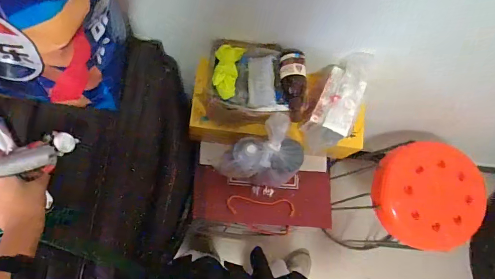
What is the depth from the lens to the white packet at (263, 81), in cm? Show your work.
Edges: (259, 57), (262, 107)
Real size across the line of sight ≈ 9.5 cm
Size in the image = √((262 − 259)² + (107 − 57)²) = 50 px
Focal length ≈ 360 px
Distance from the camera = focal length × real size ÷ size in the image = 360 × 9.5 ÷ 50 = 68.4 cm
